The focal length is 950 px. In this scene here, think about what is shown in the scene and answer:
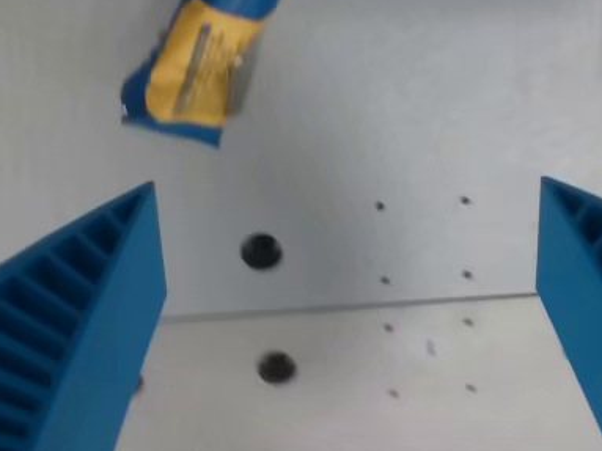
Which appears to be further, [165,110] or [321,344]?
[321,344]

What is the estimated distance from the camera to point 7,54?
375mm

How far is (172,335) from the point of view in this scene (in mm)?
438

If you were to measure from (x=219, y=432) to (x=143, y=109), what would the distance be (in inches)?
7.12

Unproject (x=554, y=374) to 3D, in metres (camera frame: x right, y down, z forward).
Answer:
(0.118, 0.070, 0.442)

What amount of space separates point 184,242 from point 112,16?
0.335 ft

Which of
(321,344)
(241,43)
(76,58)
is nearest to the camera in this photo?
(241,43)

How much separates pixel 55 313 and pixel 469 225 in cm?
29.8

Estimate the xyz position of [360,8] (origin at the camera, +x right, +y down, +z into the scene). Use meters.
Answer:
(0.023, -0.084, 0.363)

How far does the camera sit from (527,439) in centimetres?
46.0

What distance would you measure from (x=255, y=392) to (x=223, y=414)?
0.020 metres

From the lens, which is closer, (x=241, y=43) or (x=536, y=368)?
(x=241, y=43)

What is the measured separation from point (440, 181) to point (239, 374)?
0.134 metres

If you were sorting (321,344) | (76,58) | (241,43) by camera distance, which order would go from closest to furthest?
(241,43), (76,58), (321,344)

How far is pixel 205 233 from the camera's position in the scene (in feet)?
1.353

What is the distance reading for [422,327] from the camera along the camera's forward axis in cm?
43.2

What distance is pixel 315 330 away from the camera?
43.5 centimetres

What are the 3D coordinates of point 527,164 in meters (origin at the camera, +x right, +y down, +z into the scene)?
(0.095, -0.026, 0.392)

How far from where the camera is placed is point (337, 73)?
1.232 ft

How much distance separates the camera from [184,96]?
1.146ft

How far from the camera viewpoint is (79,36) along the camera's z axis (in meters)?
0.371

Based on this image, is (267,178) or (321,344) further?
(321,344)

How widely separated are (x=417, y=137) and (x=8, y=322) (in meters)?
0.283
